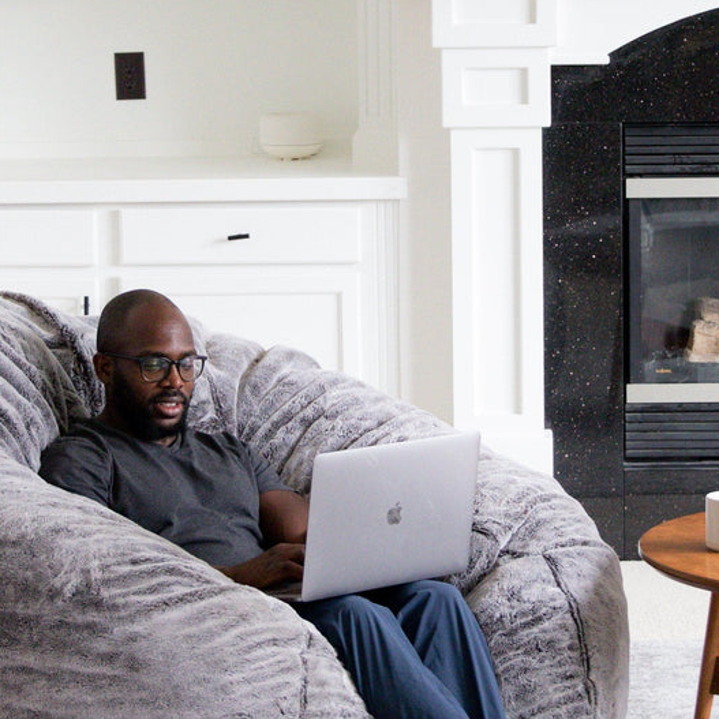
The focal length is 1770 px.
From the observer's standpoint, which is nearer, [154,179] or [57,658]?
[57,658]

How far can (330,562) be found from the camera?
7.84 feet

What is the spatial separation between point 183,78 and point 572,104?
119cm

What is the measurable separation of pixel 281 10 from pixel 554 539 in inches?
90.9

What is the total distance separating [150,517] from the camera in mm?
2688

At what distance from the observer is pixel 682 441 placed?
4128mm

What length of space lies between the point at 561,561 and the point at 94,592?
758 millimetres

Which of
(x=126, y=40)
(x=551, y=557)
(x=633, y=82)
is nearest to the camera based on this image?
(x=551, y=557)

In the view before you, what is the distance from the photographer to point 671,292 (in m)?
4.13

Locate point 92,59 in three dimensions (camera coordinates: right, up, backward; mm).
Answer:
(-708, 796, -4685)

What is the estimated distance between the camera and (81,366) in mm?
3022

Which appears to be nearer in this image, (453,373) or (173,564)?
(173,564)

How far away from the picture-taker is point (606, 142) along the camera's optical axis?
3996 millimetres

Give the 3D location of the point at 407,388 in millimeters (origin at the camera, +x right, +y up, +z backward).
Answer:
(113, -67, -4157)

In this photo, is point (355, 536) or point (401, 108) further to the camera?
point (401, 108)

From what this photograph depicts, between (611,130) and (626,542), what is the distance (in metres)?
0.96

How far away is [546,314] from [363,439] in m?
1.11

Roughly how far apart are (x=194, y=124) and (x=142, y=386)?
210 cm

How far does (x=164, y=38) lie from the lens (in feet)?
15.3

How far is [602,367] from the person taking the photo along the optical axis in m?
4.07

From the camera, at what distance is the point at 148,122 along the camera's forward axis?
470 centimetres

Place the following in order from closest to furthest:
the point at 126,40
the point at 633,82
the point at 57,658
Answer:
1. the point at 57,658
2. the point at 633,82
3. the point at 126,40

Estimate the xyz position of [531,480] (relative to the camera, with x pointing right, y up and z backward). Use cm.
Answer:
(28, -20, -291)
